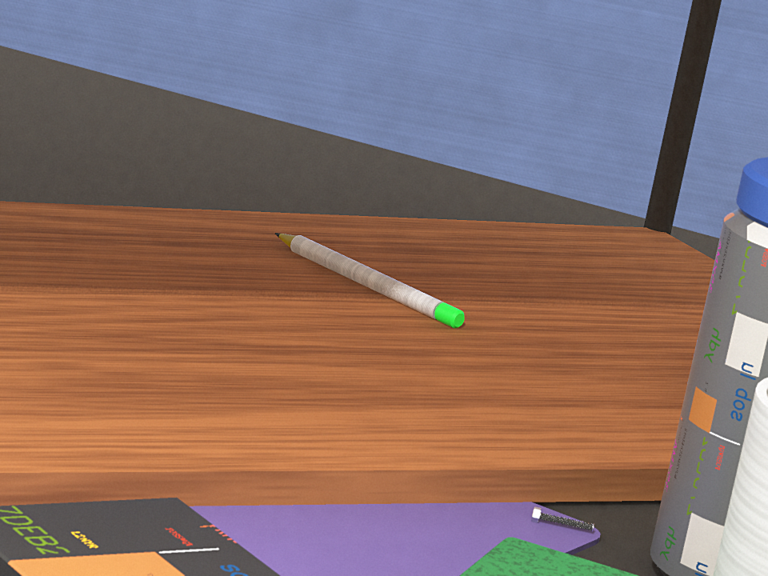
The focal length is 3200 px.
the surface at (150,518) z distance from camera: 0.95 metres
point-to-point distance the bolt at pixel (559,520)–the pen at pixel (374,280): 0.22 metres
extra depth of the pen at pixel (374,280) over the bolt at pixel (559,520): 0.19 metres
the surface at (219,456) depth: 1.07 metres
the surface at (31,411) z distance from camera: 1.07 metres
